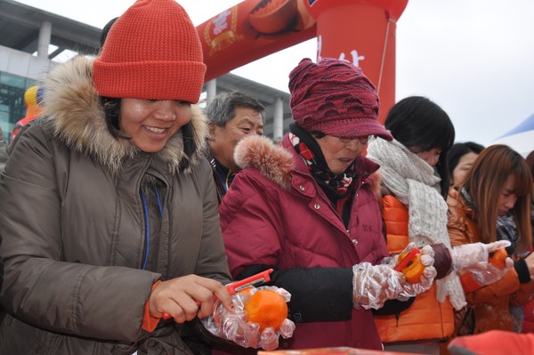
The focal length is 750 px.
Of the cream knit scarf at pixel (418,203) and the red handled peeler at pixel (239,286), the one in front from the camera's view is the red handled peeler.
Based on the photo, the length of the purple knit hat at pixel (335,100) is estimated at 0.3 metres.
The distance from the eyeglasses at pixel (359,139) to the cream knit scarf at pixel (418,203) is 0.3 metres.
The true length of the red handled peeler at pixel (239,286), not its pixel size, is 0.2 metres.
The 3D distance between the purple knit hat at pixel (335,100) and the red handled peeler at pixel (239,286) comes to 0.6 metres.
